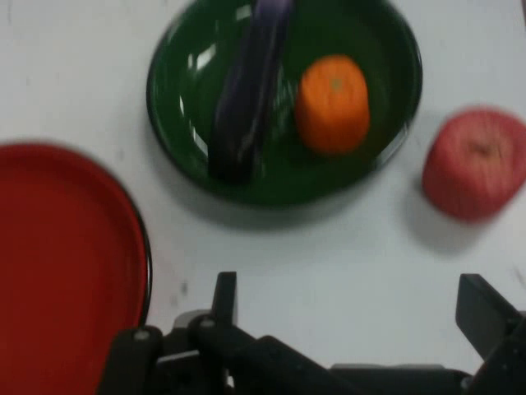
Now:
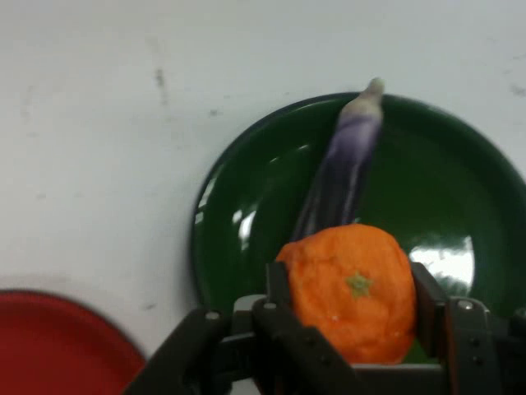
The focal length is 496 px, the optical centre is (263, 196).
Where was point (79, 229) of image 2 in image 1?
[57, 97]
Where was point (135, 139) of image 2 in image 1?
[96, 25]
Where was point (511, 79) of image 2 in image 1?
out of view
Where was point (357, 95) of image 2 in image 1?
out of view
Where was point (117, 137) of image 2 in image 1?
[81, 25]
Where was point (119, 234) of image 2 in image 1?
[90, 99]
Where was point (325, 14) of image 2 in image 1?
out of view
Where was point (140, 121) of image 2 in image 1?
[100, 11]
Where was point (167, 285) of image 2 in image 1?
[131, 132]
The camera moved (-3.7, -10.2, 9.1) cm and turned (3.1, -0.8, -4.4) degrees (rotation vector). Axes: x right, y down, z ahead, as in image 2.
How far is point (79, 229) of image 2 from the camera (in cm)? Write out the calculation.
In image 1: (57, 97)
Lens distortion: small
Without the rotation = (57, 97) rotated by (-3.1, 0.8, 4.4) degrees = (74, 110)
Parallax in y = 110 - 229 = -119 px
Pixels from centre = 110 - 196 = -86 px
Depth = (focal length * move down - pixels from centre * move ahead) / parallax = (496 * (-10.2) - (-86) * 9.1) / (-119) = (-5059.2 - (-782.6)) / (-119) = -4276.6 / (-119) = 35.9 cm
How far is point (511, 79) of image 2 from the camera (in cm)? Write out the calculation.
In image 1: out of view, so can't triangulate
Depth by eye ~ 38.5 cm
